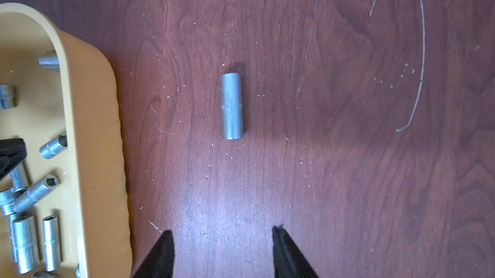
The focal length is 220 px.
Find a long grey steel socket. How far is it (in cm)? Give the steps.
Position in the image: (231, 106)
Edge pixels: (230, 73), (233, 139)
Span in pixels = sqrt((233 - 230)**2 + (139 - 73)**2) = 66 px
True span ~ 4.7 cm
Depth = focal length * true span / span in pixels = 220 * 4.7 / 66 = 15.7 cm
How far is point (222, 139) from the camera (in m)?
0.186
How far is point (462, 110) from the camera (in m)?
0.149
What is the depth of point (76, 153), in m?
0.141
